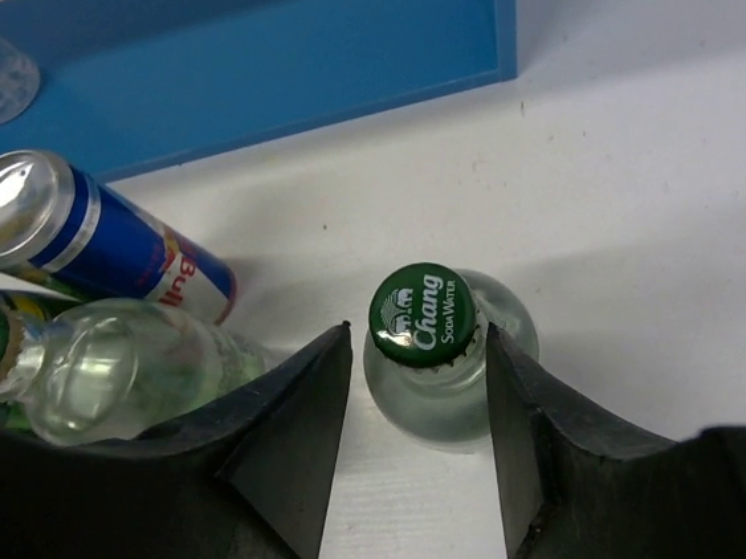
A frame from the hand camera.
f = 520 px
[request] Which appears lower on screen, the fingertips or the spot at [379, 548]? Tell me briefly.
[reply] The spot at [379, 548] is lower in the photo.
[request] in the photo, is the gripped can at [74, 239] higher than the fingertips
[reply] Yes.
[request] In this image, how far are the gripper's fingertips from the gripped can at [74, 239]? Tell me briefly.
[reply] roughly 0.158 m
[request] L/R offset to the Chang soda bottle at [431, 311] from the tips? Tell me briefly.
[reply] 0.005 m to the right, roughly.
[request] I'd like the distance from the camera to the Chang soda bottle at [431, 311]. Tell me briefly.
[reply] I'd say 0.126 m.
